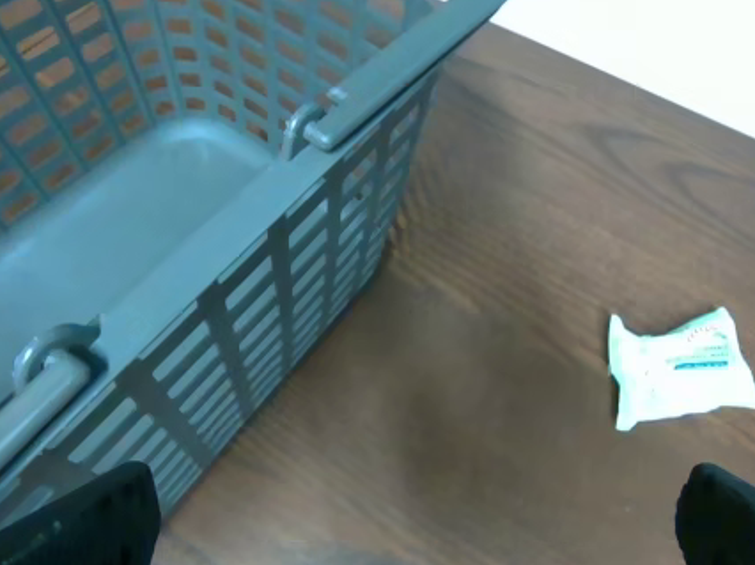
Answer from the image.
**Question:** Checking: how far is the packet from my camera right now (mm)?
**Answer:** The packet sits about 432 millimeters away.

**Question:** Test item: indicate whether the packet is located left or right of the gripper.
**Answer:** Right, as far as I can tell.

